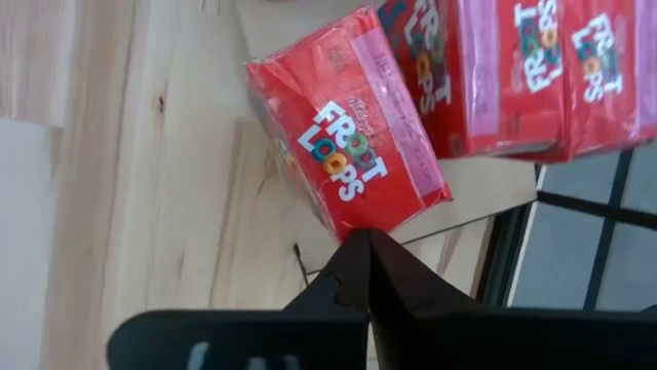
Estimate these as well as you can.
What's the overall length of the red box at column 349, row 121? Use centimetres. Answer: At its longest, the red box at column 349, row 121 measures roughly 6.3 cm.
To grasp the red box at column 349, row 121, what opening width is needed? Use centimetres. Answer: The width of the red box at column 349, row 121 is 4.0 cm.
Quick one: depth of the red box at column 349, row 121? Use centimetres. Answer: From the viewpoint of this photo, the red box at column 349, row 121 is 9.9 cm away.
